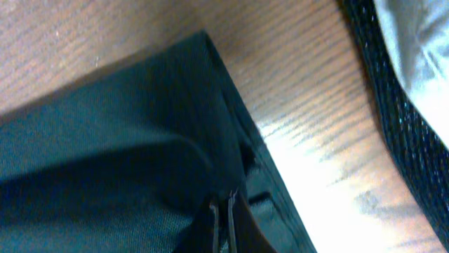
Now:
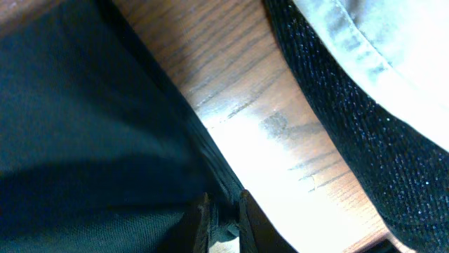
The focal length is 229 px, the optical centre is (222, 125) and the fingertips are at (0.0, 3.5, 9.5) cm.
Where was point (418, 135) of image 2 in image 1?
out of view
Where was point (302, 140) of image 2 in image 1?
[394, 222]
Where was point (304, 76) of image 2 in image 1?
[404, 161]
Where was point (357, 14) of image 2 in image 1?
out of view
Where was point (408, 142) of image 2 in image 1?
out of view
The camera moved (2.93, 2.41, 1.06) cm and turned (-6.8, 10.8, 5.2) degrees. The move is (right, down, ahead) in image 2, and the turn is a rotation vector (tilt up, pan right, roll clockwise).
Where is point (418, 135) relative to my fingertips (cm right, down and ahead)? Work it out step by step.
In image 1: out of view, so can't triangulate
Depth by eye ~ 12.5 cm
Right of the camera ~ 10.9 cm
Down from the camera ~ 0.5 cm
From the fingertips = (right, down, depth) - fingertips = (10.9, 0.5, 12.5) - (0.0, 3.5, 9.5) = (10.9, -3.0, 3.0) cm
If I closed now, would that point be between the fingertips? no
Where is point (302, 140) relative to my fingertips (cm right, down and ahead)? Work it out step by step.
In image 1: (394, 222)
Lens distortion: small
Without the rotation = (394, 222) rotated by (6.8, -10.8, -5.2) degrees = (335, 171)
Shift in x = 335 - 302 = 33 px
Pixels from centre = 335 - 222 = 113 px
Depth = (focal length * move right - pixels from centre * move ahead) / shift = (229 * 2.93 - 113 * 1.06) / 33 = (670.97 - 119.78) / 33 = 551.19 / 33 = 16.7 cm
Right of the camera = (x - centre x) * depth / focal length = (302 - 222) * 16.7 / 229 = 5.8 cm
Down from the camera = (y - centre y) * depth / focal length = (140 - 125) * 16.7 / 229 = 1.1 cm
From the fingertips = (right, down, depth) - fingertips = (5.8, 1.1, 16.7) - (0.0, 3.5, 9.5) = (5.8, -2.4, 7.2) cm
If I closed now, would that point be between the fingertips? no
